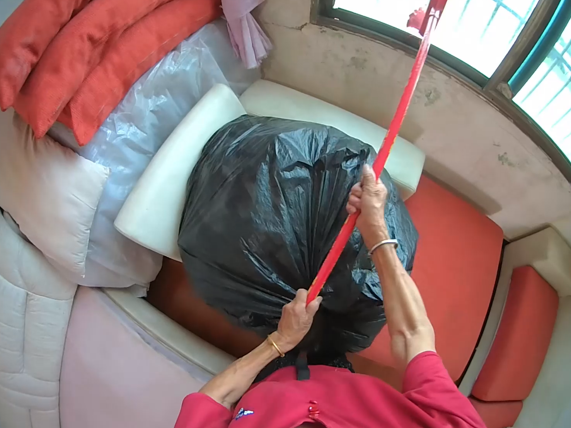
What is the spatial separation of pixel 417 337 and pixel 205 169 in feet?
2.400

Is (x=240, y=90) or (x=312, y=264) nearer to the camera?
(x=312, y=264)

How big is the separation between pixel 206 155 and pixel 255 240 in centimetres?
36.0

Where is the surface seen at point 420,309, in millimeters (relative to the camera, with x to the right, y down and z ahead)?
(217, 156, 320)

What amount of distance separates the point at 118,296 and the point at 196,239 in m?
0.697

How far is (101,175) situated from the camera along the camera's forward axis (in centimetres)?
57.9

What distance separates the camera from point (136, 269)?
90.8 cm

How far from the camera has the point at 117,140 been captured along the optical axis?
2.083 feet

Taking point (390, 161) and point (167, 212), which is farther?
point (390, 161)

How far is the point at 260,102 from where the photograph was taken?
0.932 metres

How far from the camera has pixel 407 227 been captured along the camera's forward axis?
0.626 m

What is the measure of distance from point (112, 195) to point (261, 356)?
2.373 feet

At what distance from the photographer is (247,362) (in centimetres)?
39.0

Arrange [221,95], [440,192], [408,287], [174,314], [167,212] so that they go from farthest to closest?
[174,314], [440,192], [221,95], [167,212], [408,287]

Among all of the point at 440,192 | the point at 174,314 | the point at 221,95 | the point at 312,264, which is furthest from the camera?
the point at 174,314

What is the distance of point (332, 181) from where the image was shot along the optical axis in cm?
65.8

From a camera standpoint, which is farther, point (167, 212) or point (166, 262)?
point (166, 262)

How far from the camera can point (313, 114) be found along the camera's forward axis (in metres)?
0.890

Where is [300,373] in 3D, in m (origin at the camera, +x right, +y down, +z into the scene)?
(0.027, 0.313, 0.395)

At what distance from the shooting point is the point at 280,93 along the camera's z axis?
0.942 m

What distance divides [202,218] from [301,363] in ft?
1.679

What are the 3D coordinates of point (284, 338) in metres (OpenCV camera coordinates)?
(-0.004, 0.247, 0.431)

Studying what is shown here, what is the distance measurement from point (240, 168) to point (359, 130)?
483 millimetres
